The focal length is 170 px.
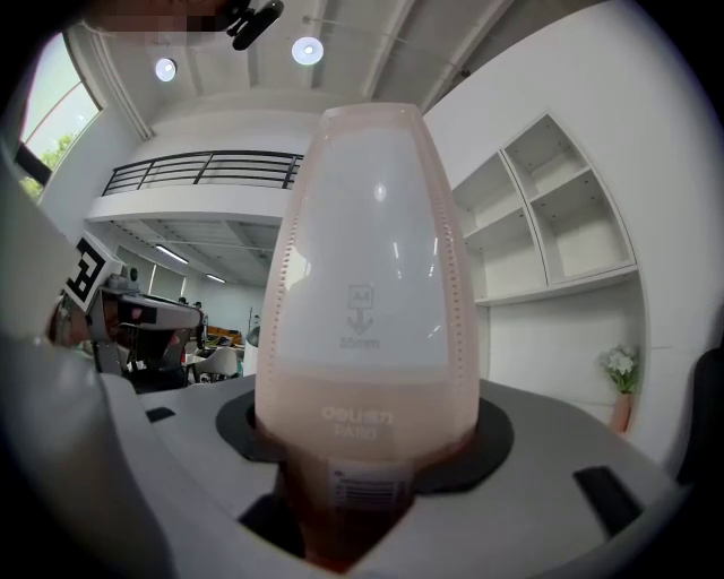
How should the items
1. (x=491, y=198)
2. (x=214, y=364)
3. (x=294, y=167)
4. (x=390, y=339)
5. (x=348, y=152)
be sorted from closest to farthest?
(x=390, y=339), (x=348, y=152), (x=491, y=198), (x=214, y=364), (x=294, y=167)

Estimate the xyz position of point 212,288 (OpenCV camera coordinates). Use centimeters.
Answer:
(-442.6, 4.7, 405.1)

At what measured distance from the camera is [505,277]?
696 millimetres

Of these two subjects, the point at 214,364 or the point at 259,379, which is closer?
the point at 259,379

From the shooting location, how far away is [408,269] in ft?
0.220

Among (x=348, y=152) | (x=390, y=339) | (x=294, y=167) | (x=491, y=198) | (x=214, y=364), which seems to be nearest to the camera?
(x=390, y=339)

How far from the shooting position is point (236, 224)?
2291mm

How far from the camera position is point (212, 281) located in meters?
4.075

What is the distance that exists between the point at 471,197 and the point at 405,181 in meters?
1.046

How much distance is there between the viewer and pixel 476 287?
79.5cm

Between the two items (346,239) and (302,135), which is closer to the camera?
(346,239)

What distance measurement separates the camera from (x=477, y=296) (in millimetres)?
787

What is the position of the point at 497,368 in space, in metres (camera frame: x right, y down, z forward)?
(0.671, 0.407, 0.685)

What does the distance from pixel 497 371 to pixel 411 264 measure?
3.269 feet

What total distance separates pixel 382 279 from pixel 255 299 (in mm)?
5302

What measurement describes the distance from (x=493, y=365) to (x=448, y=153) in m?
1.529

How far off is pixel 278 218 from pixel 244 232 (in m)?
1.204

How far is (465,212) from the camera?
2.894ft

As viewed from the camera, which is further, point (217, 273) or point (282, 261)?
point (217, 273)

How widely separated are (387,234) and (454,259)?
3.1cm

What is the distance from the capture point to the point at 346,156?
3.36 inches

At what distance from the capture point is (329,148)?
0.090 meters

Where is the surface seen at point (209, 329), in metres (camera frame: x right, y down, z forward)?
(-4.139, 1.142, 3.632)
